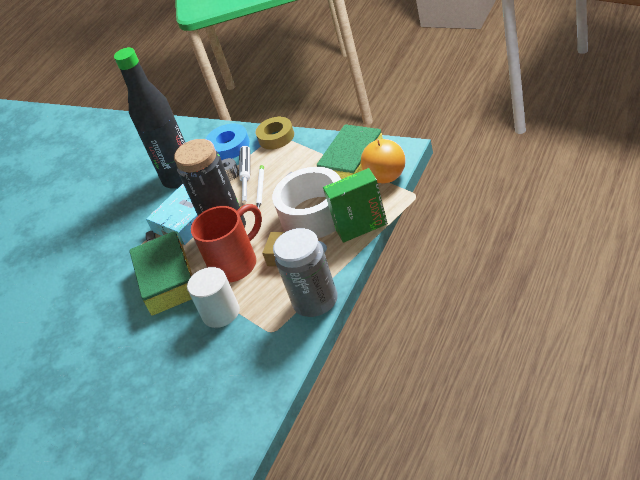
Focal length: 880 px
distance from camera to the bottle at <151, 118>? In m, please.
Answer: 1.29
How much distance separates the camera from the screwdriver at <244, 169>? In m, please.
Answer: 1.35
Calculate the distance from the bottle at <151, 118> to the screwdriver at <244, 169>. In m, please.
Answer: 0.16
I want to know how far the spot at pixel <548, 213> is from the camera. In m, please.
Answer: 2.09
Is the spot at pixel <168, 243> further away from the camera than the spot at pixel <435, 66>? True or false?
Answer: False
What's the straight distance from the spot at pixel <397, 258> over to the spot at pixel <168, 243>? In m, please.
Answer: 0.95
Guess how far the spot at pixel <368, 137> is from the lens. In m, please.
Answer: 1.32
